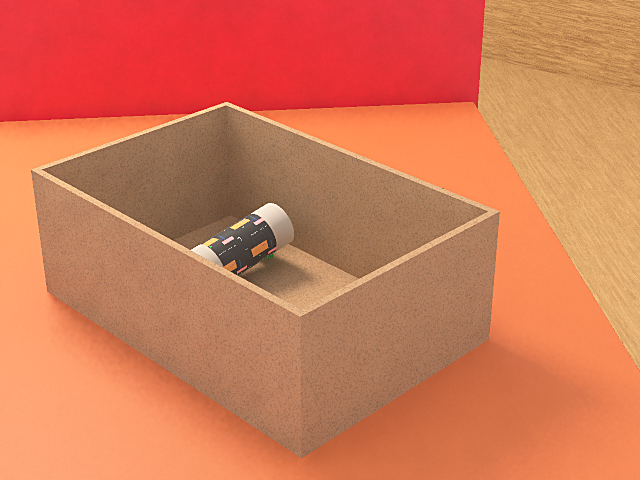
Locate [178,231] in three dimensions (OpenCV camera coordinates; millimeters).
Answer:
(-251, -15, 2031)

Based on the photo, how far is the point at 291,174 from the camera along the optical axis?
6.378ft

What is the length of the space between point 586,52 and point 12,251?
3.88 metres

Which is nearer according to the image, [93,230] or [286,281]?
[93,230]

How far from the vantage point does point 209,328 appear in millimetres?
1560

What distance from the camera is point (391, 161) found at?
7.639 feet

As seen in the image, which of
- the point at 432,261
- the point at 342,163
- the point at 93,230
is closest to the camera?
the point at 432,261

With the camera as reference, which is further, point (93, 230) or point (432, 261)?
point (93, 230)

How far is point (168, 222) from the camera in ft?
6.58

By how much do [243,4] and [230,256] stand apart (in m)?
0.81

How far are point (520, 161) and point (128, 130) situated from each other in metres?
2.45

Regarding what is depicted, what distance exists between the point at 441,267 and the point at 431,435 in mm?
231

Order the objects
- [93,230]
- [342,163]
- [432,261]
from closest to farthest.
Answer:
[432,261], [93,230], [342,163]

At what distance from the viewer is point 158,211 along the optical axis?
6.497 feet

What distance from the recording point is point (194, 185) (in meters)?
2.02

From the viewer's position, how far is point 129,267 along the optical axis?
1.66 meters

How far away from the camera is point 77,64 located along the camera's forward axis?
8.102ft

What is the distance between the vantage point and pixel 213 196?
206.4 centimetres

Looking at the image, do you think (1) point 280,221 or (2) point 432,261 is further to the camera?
(1) point 280,221

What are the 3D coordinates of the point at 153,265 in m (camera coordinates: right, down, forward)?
(-0.234, 0.036, 1.610)

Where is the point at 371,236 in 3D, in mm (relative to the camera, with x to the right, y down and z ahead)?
(83, -6, 1851)

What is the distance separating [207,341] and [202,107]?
42.15 inches

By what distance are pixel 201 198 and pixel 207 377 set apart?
51.4cm
